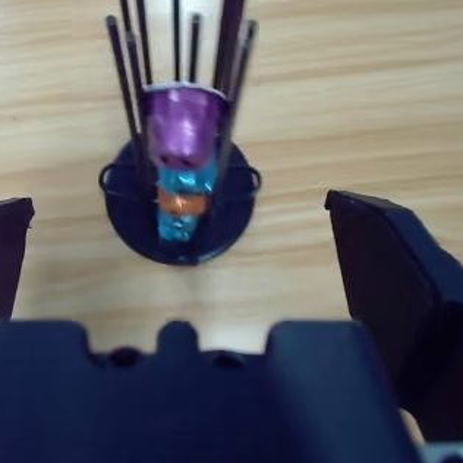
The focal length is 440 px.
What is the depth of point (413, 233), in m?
0.090
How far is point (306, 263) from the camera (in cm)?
31.2
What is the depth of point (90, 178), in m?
0.327
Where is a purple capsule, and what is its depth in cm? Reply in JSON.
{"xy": [183, 122], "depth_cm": 18.0}
